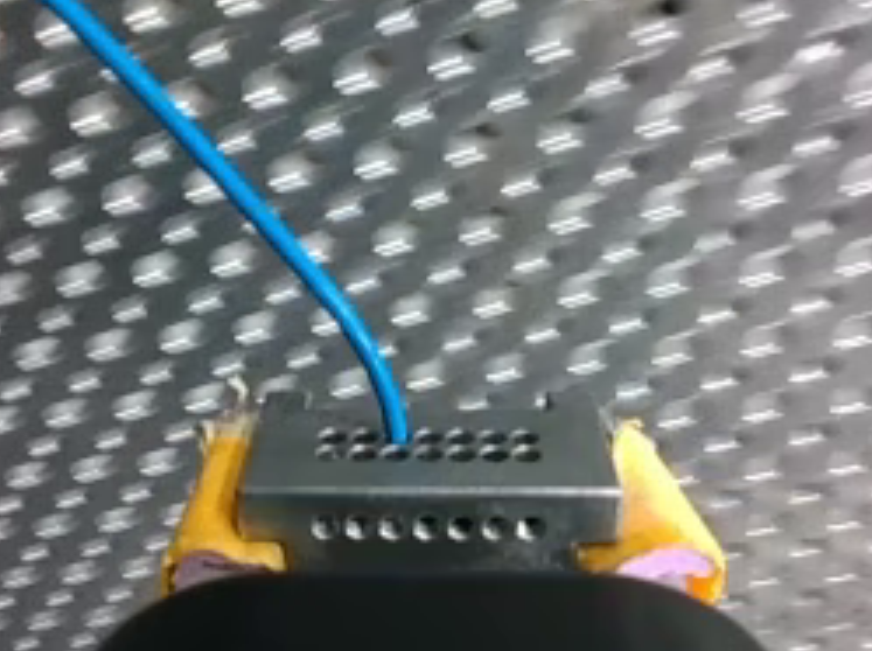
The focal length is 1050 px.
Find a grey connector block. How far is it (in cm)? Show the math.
Pixel: (481, 498)
Endpoints: (243, 481), (618, 486)
Span in the image = sqrt((618 - 243)^2 + (486 - 481)^2) = 375 px
Real span ≈ 4.1 cm
Depth = focal length * real span / span in the image = 1050 * 4.1 / 375 = 11.5 cm
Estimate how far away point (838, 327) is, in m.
0.244
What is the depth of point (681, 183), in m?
0.227
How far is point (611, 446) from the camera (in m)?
0.122
